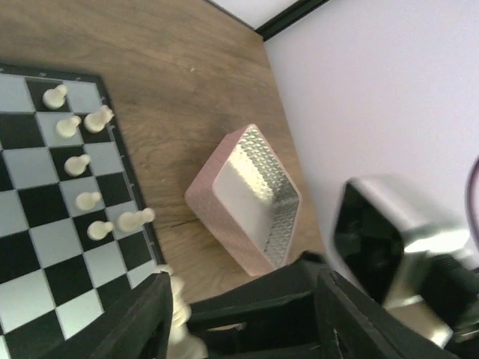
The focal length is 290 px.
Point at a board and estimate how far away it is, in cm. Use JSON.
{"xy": [62, 277], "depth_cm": 22.9}
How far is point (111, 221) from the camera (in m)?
0.274
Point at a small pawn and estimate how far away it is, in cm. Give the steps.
Pixel: (54, 96)
Edge pixels: (43, 103), (66, 93)
Span in the image = sqrt((66 - 43)^2 + (103 - 93)^2) = 25 px
Actual span: about 2.2 cm
Distance = focal length * actual span / span in the image = 290 * 2.2 / 25 = 25.5 cm
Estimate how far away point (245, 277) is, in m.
0.429
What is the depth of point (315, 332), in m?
0.136
